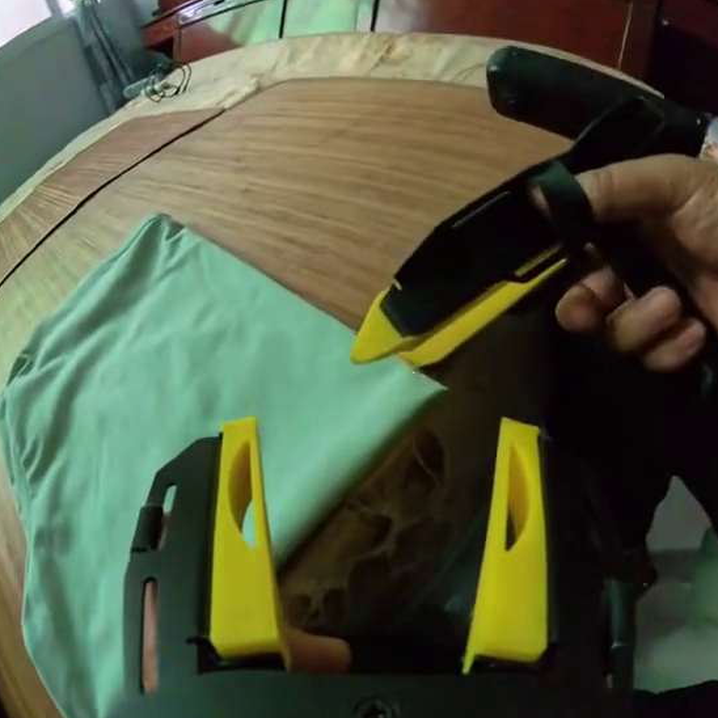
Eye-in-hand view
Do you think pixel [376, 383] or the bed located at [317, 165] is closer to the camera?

Pixel [376, 383] sits closer.

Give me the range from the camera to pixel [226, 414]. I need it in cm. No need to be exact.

Estimated at 28 centimeters.

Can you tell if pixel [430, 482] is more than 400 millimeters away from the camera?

no

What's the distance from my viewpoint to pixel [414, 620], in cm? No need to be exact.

28 centimeters.

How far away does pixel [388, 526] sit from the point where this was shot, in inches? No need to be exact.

Roughly 10 inches.

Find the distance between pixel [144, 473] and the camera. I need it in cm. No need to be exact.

I'd say 25 centimeters.

